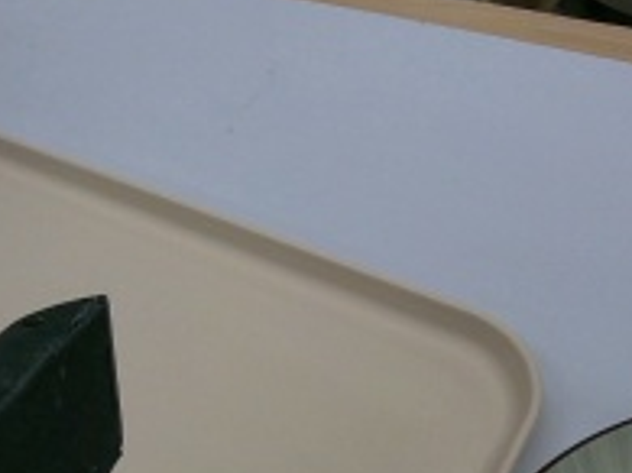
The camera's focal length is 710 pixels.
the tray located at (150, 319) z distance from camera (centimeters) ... 25
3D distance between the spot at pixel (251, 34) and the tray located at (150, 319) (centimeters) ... 25
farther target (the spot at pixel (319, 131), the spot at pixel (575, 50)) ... spot at pixel (575, 50)
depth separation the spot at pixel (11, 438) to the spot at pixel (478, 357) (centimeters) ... 15
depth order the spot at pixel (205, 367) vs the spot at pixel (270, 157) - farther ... spot at pixel (270, 157)
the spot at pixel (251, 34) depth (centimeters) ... 44
